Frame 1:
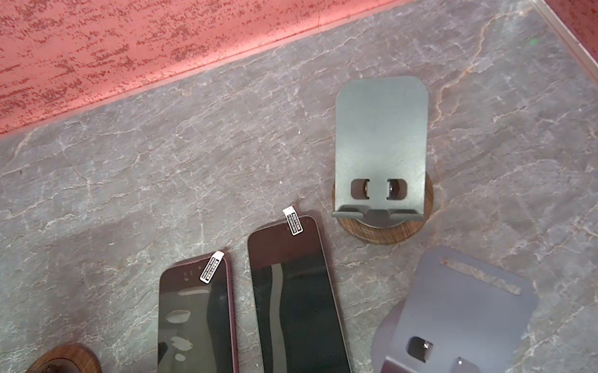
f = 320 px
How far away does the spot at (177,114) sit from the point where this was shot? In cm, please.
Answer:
43.1 cm
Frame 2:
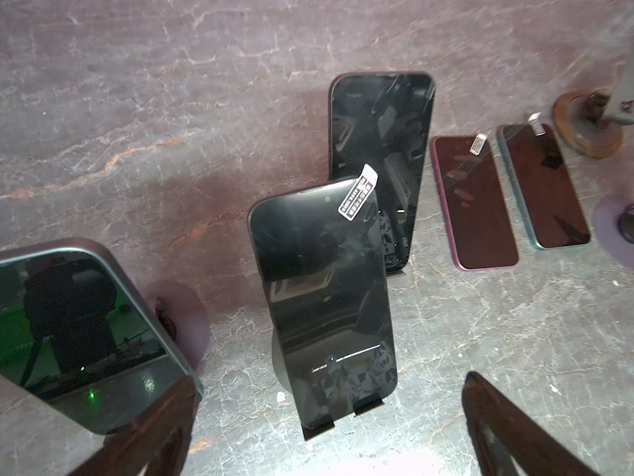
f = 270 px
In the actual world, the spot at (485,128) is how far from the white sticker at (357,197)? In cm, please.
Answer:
28.5 cm
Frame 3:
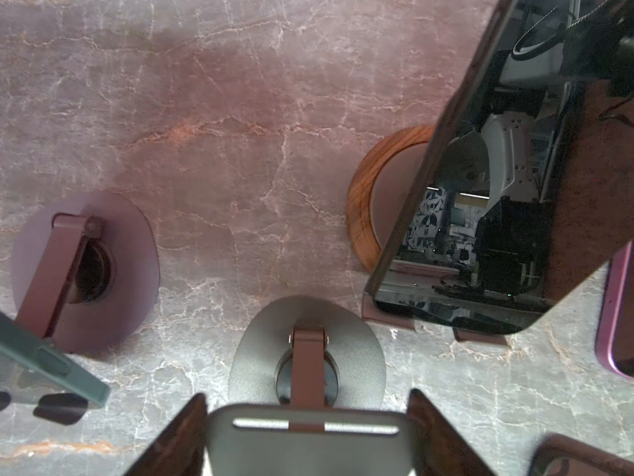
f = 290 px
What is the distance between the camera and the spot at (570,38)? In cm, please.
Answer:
6.7 cm
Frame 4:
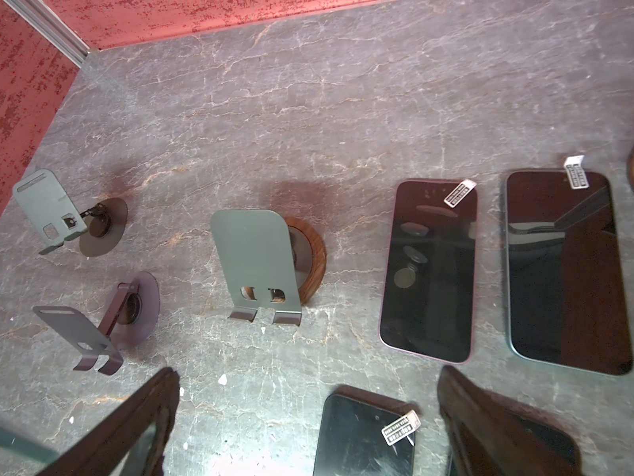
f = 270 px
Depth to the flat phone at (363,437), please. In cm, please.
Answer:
21.5 cm
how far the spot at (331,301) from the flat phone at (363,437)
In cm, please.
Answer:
10.2 cm
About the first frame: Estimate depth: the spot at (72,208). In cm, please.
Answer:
39.4 cm
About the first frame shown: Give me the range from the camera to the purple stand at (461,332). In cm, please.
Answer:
17.6 cm
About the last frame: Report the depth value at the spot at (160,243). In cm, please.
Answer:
33.3 cm
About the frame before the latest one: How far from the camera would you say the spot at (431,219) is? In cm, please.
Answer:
10.5 cm
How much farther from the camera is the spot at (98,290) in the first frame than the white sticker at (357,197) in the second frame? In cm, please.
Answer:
18.9 cm
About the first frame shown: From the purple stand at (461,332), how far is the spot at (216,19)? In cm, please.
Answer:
43.5 cm
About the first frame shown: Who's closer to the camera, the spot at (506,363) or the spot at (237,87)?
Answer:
The spot at (506,363)
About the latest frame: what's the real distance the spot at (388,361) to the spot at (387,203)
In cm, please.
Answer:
13.8 cm
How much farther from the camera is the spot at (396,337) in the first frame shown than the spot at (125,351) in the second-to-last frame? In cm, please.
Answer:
3.8 cm
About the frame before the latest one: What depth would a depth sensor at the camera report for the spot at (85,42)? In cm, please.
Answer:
17.3 cm
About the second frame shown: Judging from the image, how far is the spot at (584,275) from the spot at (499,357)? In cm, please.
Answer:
14.0 cm
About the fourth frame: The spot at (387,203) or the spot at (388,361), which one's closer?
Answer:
The spot at (388,361)
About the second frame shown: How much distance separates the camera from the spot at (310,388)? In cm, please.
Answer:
16.8 cm
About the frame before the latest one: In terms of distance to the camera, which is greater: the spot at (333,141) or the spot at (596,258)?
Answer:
The spot at (333,141)
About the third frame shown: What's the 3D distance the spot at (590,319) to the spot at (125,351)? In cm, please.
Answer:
26.0 cm
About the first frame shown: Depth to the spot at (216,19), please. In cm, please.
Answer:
44.5 cm
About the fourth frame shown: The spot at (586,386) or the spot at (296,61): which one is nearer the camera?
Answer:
The spot at (586,386)
